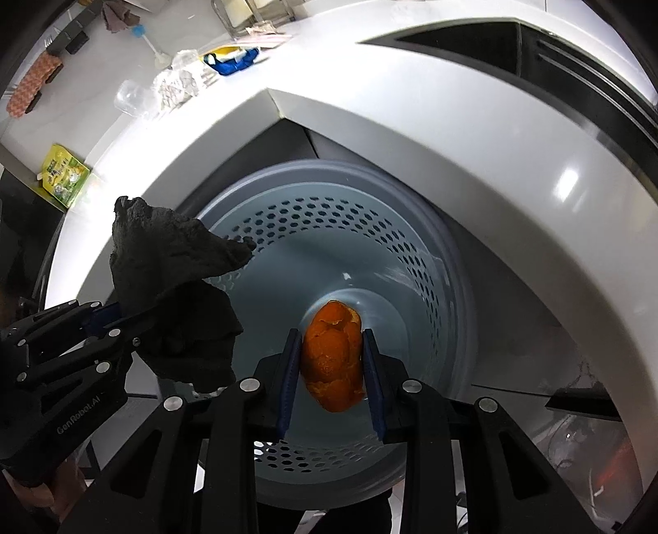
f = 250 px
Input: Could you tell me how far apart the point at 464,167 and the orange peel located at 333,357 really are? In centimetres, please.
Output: 8.9 cm.
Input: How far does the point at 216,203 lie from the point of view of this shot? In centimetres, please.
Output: 19.5 cm.
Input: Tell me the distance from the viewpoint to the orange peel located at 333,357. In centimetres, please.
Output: 10.0 cm.
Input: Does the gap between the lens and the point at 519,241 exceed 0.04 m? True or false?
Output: True.
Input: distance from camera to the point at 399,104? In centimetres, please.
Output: 9.4 cm.
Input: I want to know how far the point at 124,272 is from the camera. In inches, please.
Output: 4.5 in.
